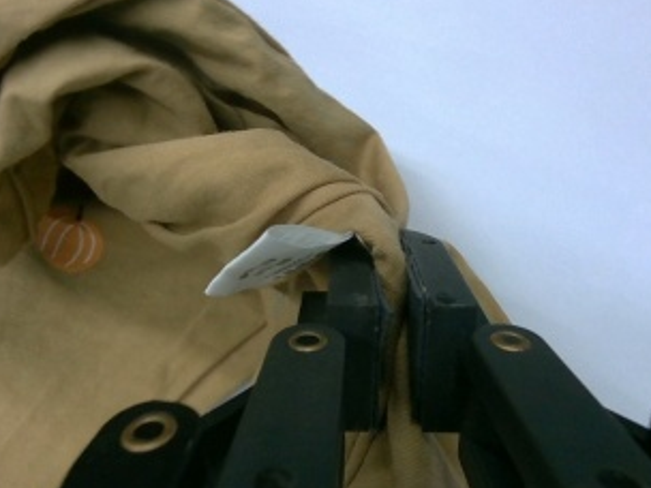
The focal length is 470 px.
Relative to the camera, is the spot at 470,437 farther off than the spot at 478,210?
no

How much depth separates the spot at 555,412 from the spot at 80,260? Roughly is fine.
0.11 metres

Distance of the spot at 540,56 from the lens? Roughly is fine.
0.20 metres

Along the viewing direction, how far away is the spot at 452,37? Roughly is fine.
0.22 metres

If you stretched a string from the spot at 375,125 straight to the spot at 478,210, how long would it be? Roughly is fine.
0.06 metres

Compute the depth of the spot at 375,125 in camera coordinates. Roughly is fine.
0.19 metres

